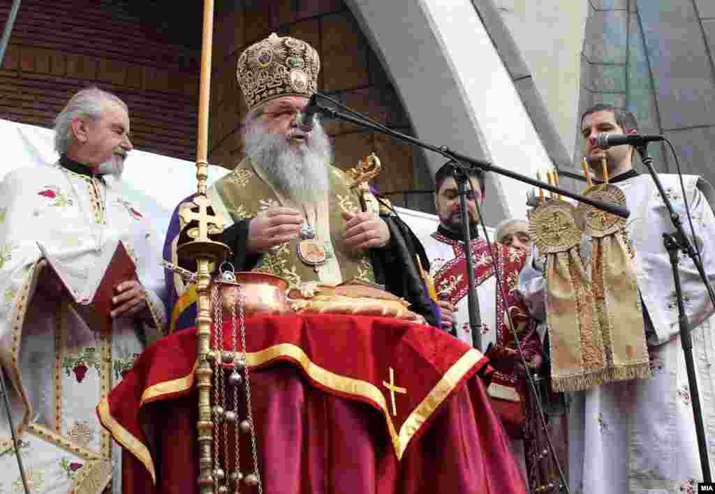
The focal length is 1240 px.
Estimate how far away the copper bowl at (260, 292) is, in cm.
372.3
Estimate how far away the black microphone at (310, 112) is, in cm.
400.4
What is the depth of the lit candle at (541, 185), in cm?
529.7
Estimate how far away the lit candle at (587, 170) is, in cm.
519.1
